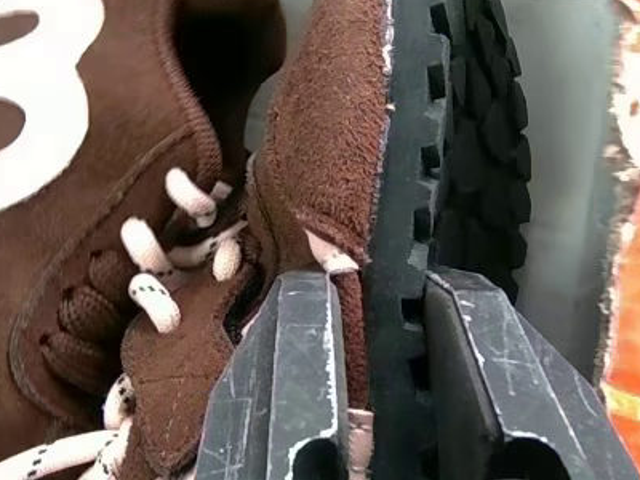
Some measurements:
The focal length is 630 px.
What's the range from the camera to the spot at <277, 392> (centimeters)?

Approx. 7 cm

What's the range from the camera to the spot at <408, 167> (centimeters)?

Approx. 10 cm

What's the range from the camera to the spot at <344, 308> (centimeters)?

Approx. 9 cm

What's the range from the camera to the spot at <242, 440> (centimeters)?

Approx. 6 cm

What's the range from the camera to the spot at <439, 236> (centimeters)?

Approx. 10 cm

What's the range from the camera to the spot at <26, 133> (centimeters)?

Approx. 14 cm

